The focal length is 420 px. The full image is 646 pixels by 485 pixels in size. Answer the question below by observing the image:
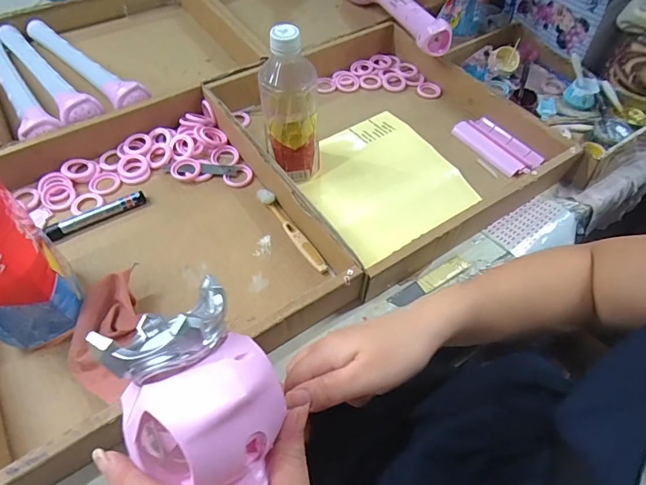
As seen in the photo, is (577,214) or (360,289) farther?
(577,214)

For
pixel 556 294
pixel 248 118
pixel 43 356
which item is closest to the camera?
pixel 556 294

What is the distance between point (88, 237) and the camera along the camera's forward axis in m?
0.483

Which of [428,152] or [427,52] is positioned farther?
[427,52]

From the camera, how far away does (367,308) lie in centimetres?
45.3

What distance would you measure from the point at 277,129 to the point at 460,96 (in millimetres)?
331

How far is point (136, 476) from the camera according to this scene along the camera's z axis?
22.0 centimetres

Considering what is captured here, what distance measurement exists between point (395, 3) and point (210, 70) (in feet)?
1.051

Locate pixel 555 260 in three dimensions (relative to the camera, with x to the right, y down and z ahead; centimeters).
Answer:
(20.6, 1.6, 37.3)

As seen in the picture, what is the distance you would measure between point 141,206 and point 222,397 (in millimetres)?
372

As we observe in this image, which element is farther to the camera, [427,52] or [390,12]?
[390,12]

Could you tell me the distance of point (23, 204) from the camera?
20.24 inches

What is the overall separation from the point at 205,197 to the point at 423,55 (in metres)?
0.402

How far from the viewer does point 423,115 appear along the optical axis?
2.104 ft

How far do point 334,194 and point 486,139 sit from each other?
0.820 feet

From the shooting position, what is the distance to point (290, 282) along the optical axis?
463 mm

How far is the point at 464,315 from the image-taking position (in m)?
0.304

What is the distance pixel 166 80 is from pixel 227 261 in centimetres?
35.7

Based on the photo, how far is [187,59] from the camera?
0.695 metres

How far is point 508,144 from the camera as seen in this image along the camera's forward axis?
599 mm

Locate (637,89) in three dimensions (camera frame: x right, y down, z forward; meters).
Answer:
(0.467, -0.227, 0.628)

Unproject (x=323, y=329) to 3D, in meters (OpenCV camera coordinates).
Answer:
(0.001, 0.090, 0.435)

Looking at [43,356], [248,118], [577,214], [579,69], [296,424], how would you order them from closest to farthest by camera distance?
[296,424] → [43,356] → [577,214] → [248,118] → [579,69]
